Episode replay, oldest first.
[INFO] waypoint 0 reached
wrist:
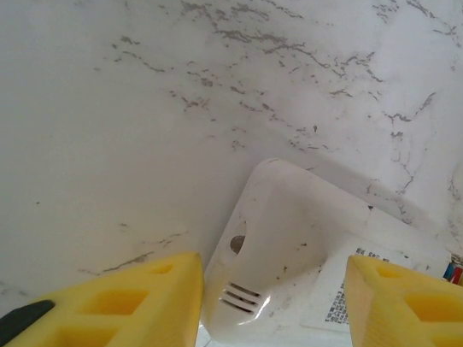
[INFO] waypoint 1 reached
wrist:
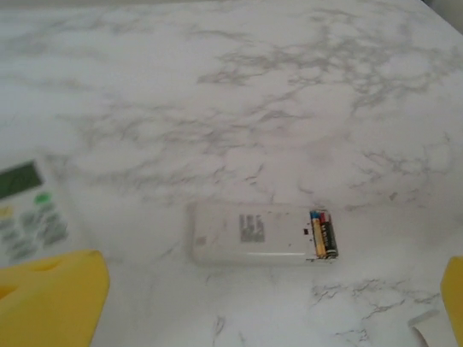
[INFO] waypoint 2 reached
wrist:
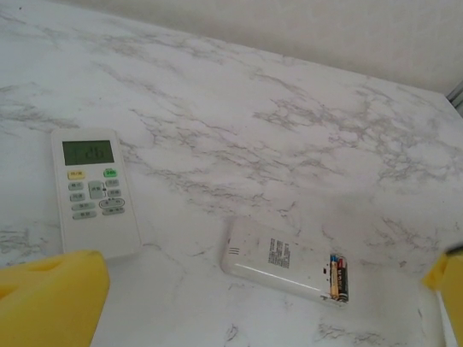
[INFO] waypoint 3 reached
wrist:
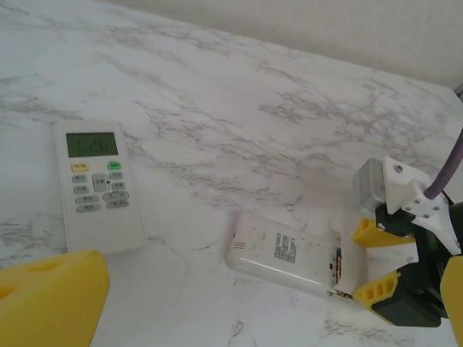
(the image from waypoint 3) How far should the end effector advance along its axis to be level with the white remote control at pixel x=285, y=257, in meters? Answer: 0.152
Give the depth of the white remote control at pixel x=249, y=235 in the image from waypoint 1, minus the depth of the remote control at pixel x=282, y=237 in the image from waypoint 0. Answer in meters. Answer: 0.188
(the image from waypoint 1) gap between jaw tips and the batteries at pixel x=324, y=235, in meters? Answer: 0.214
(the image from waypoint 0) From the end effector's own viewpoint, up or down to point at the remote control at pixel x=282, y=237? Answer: up
